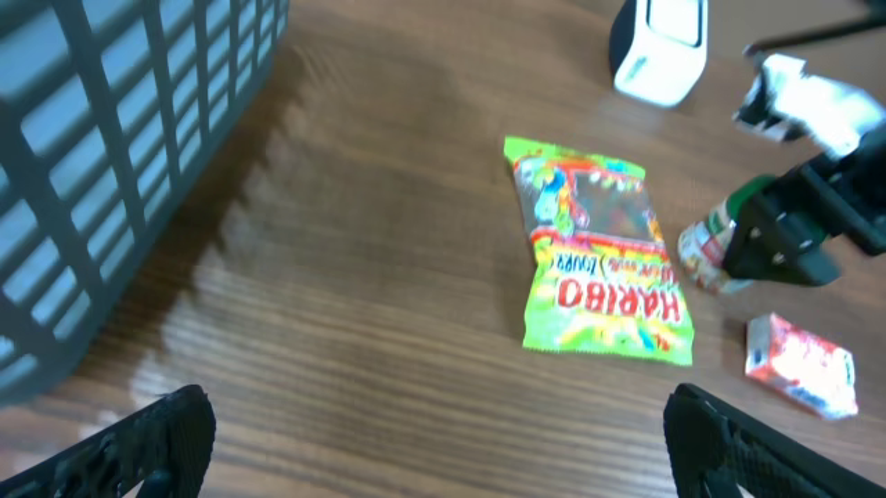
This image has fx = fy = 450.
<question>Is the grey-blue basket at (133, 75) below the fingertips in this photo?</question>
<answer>No.</answer>
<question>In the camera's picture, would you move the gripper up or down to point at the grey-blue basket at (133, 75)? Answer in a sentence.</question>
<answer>Shift up, then it points at the grey-blue basket at (133, 75).</answer>
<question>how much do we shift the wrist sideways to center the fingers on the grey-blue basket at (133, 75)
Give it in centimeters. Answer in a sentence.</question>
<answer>I'd say 12.0 centimetres to the left.</answer>
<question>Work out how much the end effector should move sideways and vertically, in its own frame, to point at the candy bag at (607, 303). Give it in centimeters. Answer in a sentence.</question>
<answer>To center the candy bag at (607, 303) on the tool axis, the gripper moves 11.5 centimetres to the right and 10.2 centimetres down.</answer>
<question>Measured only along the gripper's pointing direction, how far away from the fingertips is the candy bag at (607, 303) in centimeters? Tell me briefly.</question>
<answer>Around 19.8 centimetres to go.</answer>
